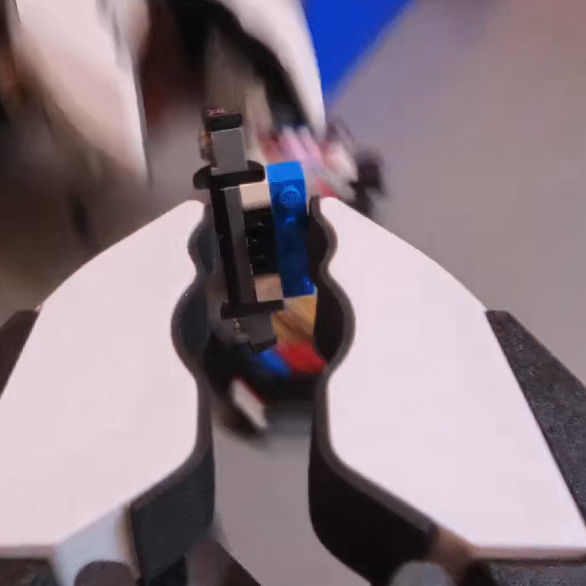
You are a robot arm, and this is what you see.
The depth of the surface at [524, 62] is 13.6 inches.
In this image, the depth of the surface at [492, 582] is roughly 2.5 inches.
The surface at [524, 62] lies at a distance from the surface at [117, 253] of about 12.4 inches.
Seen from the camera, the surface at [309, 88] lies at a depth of 6.6 inches.
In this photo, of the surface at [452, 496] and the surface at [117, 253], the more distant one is the surface at [117, 253].
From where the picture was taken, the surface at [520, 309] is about 10.3 inches away.
